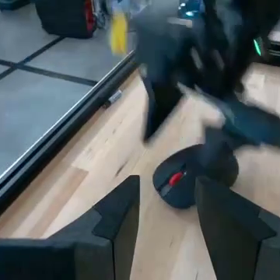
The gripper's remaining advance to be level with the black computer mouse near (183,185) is 13 centimetres.
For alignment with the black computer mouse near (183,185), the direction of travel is right.
